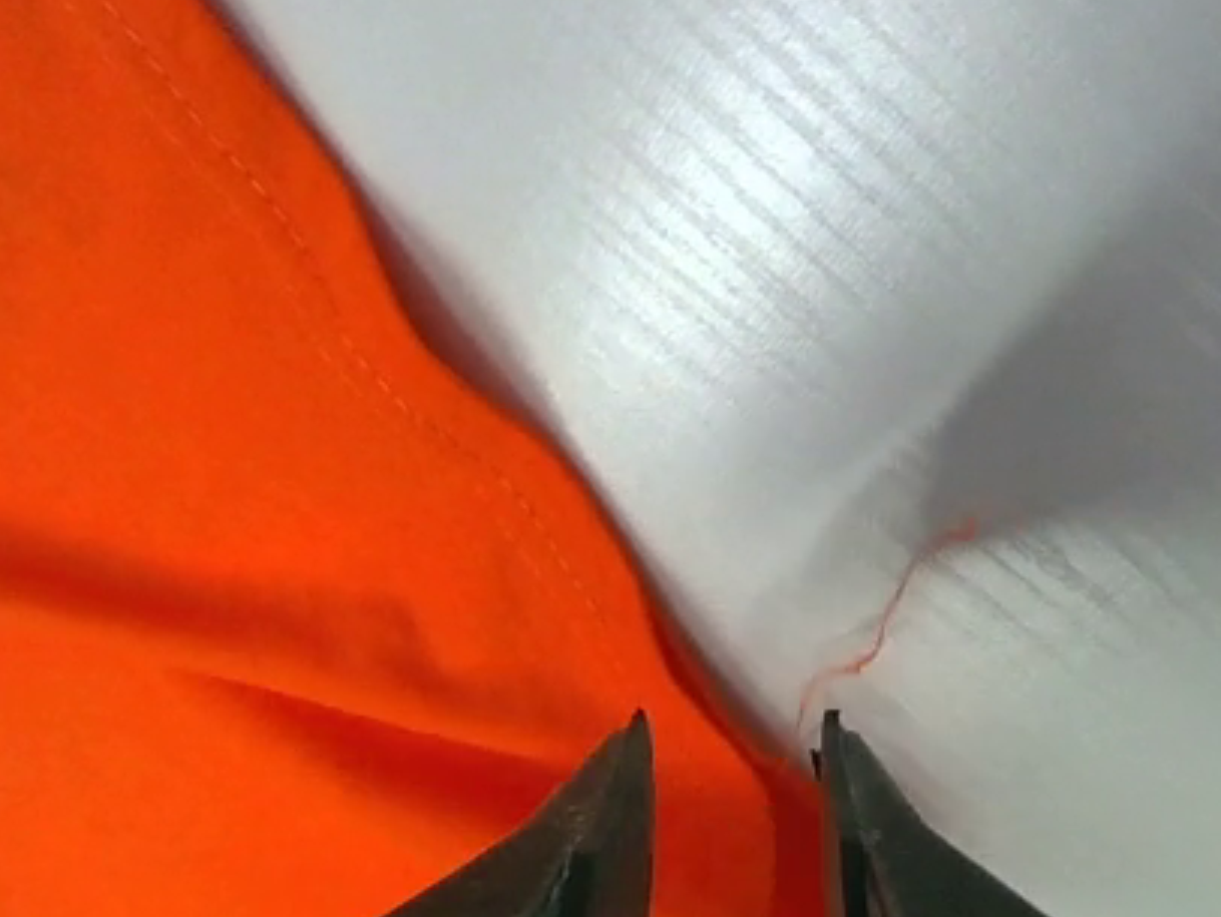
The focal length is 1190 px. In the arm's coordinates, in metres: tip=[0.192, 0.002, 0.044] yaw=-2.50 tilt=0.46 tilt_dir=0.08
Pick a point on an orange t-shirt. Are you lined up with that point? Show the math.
Orange t-shirt: at (218, 620)
Spot straight below the gripper: (829, 604)
Offset right in the picture: about -0.115 m
Offset up in the picture: about -0.027 m
Picture right, in the arm's axes = (cos(yaw), sin(yaw)) = (cos(-2.50), sin(-2.50)) = (-0.801, -0.598)
Picture up, in the arm's axes = (-sin(yaw), cos(yaw)) = (0.598, -0.801)
Move = offset right * picture right + offset up * picture up = -0.115 * (-0.801, -0.598) + (-0.027) * (0.598, -0.801) = (0.076, 0.090) m
Goal = tip + move = (0.192, 0.002) + (0.076, 0.090) = (0.268, 0.092) m
Distance to move = sqrt(0.076^2 + 0.090^2) = 0.118 m
Lined up (within 0.02 m)? 0.118 >= 0.02, so no
